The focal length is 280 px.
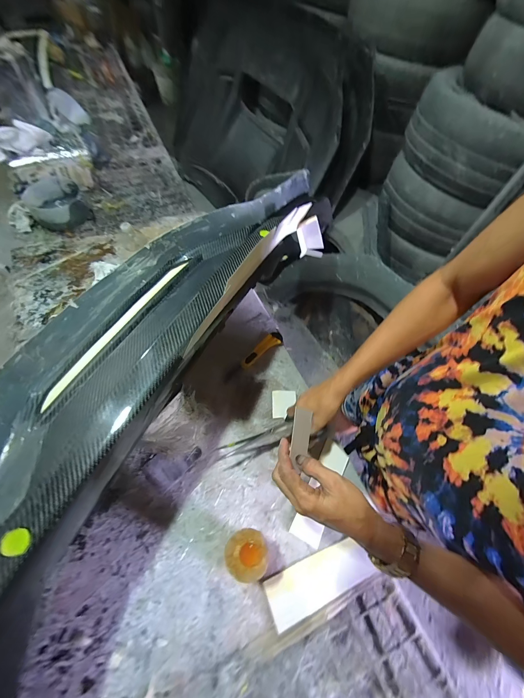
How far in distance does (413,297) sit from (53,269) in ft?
3.210

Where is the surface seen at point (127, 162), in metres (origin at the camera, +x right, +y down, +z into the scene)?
(-0.584, -0.813, 1.198)

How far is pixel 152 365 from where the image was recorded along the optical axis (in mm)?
356

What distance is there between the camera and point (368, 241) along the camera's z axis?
1313 mm

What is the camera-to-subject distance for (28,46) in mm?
1708

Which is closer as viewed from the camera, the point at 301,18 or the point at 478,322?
the point at 478,322

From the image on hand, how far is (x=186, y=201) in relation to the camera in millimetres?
1082

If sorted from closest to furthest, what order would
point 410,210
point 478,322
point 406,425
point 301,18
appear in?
point 478,322 → point 406,425 → point 410,210 → point 301,18

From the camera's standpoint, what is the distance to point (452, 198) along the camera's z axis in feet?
3.526

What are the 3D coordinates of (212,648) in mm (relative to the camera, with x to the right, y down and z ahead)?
(-77, 469, 430)

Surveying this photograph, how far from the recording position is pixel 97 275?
0.850 m

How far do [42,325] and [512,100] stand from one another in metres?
1.555

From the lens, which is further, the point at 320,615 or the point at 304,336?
the point at 304,336

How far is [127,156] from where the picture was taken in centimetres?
121.9

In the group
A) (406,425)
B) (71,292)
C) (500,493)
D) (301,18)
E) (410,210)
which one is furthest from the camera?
(301,18)

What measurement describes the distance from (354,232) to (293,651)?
1.439 meters

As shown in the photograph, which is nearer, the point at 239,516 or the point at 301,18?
the point at 239,516

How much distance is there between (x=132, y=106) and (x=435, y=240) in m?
1.649

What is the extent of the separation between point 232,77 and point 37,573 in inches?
98.98

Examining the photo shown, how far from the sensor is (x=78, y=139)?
959 millimetres

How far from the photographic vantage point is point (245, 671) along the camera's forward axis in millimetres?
424

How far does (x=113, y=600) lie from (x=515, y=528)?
0.585 meters

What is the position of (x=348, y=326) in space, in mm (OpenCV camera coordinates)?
(444, -114, 1406)
